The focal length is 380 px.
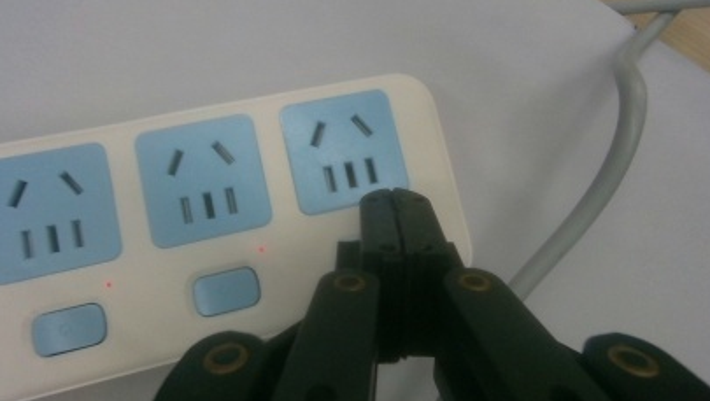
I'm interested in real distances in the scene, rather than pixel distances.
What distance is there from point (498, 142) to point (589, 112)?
4.5cm

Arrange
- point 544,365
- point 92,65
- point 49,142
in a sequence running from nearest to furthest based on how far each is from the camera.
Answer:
point 544,365, point 49,142, point 92,65

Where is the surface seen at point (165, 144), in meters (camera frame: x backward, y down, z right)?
(-0.110, -0.016, -0.055)

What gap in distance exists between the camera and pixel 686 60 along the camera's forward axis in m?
0.170

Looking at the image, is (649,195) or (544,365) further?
(649,195)

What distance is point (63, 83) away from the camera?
138 mm

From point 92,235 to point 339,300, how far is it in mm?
80

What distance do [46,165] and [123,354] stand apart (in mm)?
57

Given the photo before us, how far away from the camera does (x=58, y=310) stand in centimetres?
10.3

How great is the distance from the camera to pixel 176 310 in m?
0.106

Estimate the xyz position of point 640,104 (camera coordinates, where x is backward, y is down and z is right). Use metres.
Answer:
(-0.118, -0.030, 0.090)

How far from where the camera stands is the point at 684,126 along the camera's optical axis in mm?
166

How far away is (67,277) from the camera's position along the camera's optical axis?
0.104 m

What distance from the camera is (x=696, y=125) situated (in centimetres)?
16.7

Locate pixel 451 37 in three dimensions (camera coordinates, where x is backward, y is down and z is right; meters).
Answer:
(-0.158, -0.068, 0.040)

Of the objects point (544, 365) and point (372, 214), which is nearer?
point (544, 365)

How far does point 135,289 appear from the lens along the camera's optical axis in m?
0.106

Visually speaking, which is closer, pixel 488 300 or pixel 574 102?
pixel 488 300

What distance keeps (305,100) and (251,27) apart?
0.055 m

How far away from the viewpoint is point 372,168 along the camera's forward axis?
11.7 centimetres

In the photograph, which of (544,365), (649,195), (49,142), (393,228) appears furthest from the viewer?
(649,195)

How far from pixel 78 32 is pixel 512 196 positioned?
17.8 centimetres

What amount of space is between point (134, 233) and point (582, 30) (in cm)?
19.2
